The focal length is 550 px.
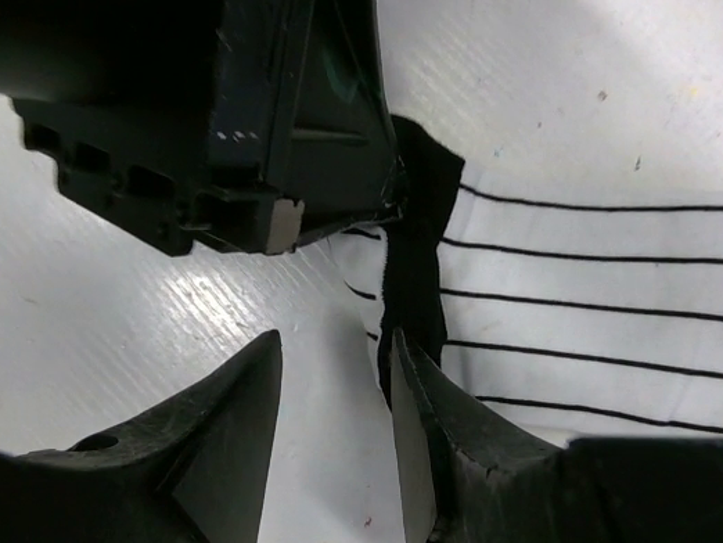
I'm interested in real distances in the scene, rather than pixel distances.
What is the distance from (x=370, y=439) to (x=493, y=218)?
0.087m

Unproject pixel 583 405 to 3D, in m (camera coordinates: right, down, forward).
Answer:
(0.075, 0.045, 0.183)

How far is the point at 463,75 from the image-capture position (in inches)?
7.35

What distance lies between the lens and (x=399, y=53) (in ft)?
0.616

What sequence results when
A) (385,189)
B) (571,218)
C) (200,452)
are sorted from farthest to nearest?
(571,218) > (385,189) > (200,452)

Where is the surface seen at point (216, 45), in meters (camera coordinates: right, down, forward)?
(-0.020, -0.030, 0.073)

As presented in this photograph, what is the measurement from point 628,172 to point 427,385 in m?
0.124

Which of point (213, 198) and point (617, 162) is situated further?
point (617, 162)

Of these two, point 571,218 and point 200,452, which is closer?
point 200,452

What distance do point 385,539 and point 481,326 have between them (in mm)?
80

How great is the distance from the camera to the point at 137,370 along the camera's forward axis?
19.0 centimetres

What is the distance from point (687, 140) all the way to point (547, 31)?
6.0 centimetres

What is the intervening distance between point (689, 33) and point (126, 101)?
0.184 m

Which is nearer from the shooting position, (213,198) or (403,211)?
(213,198)

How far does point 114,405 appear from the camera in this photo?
190mm

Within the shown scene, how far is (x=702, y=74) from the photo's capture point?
7.22 inches

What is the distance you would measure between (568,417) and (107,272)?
0.549 ft

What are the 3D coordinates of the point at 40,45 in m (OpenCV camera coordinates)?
(-0.043, -0.030, 0.071)

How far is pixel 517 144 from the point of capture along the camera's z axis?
0.609ft

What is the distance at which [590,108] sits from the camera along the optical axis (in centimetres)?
18.5

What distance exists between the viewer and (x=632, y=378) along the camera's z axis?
0.599ft

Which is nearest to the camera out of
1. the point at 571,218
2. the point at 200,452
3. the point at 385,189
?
the point at 200,452

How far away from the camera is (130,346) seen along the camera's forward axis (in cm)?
19.0
